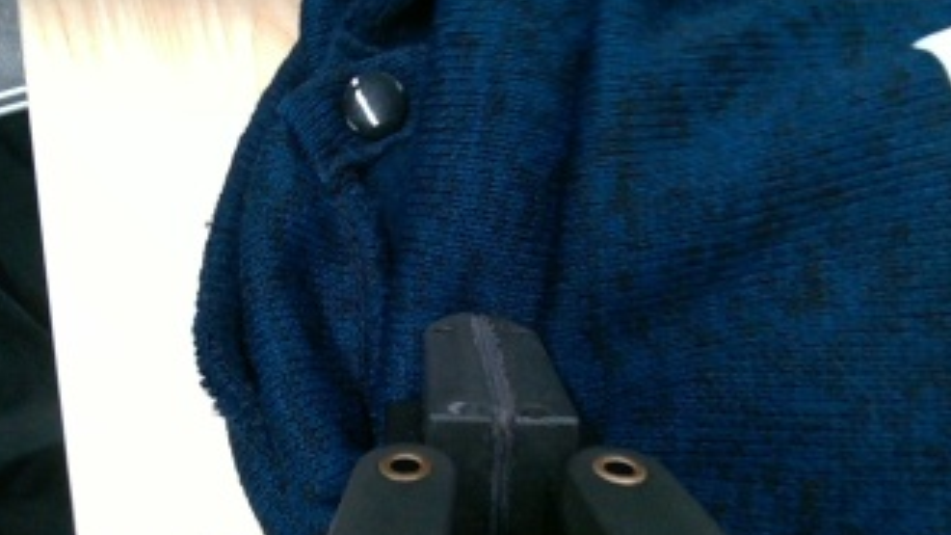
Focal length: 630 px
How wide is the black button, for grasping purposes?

1.4 centimeters.

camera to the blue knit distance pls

12.4 centimeters.

